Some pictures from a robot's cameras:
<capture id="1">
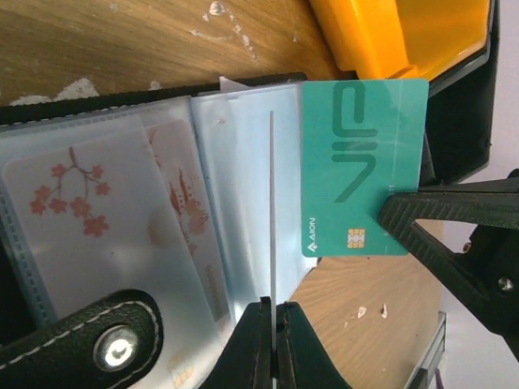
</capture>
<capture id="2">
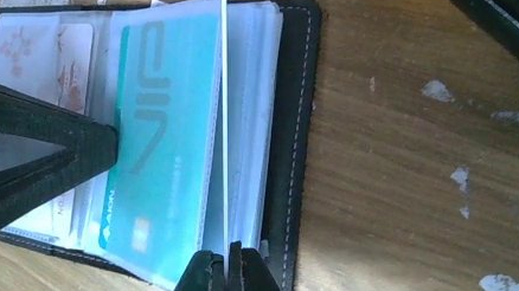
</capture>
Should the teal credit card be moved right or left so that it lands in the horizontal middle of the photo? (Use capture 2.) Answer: right
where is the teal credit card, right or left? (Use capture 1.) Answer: right
